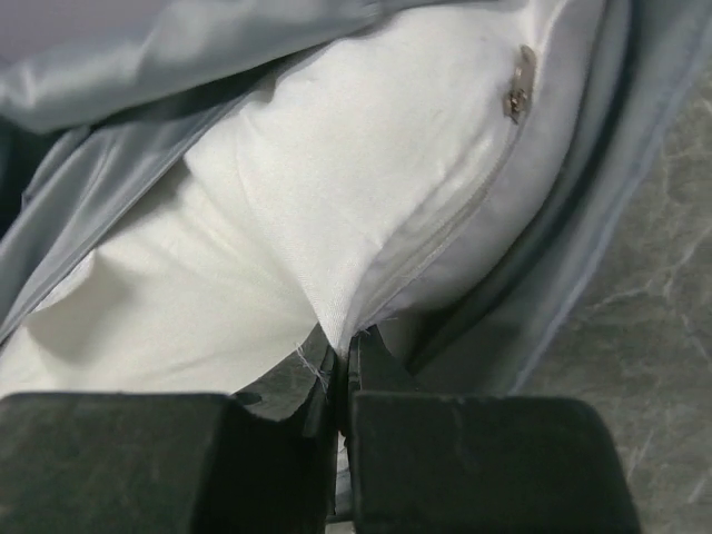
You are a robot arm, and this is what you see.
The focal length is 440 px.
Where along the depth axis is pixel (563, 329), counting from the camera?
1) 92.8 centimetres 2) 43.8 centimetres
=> 2)
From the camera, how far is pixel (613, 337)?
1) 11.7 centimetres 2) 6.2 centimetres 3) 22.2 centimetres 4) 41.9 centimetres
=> 4)
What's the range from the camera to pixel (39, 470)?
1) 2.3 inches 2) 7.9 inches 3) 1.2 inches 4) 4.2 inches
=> 3)
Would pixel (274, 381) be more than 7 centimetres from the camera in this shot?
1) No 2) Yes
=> 2)
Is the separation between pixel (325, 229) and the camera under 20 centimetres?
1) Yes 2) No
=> 1)
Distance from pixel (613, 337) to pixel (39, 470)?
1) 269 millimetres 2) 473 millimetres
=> 2)
